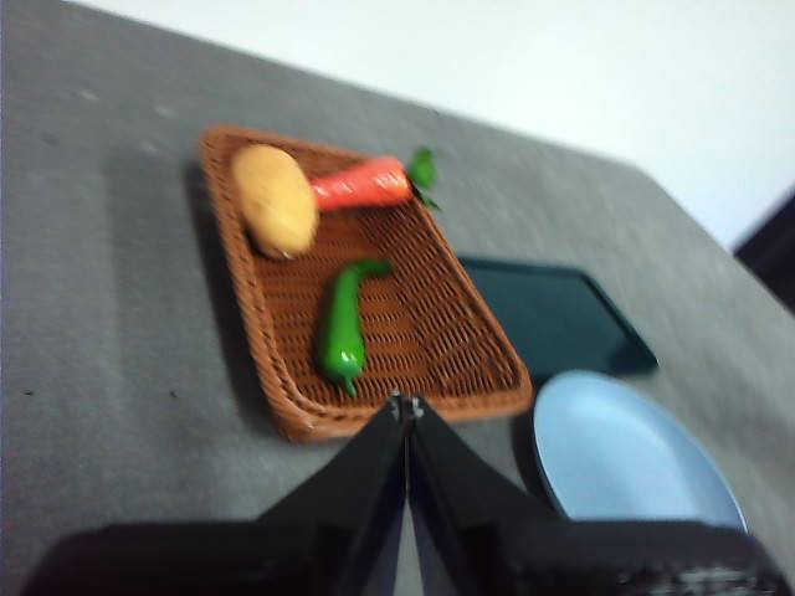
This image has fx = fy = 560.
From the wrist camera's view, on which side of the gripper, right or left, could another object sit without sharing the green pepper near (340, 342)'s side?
right
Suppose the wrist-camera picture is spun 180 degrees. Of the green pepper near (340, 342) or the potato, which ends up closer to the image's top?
the green pepper
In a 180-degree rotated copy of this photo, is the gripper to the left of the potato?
yes
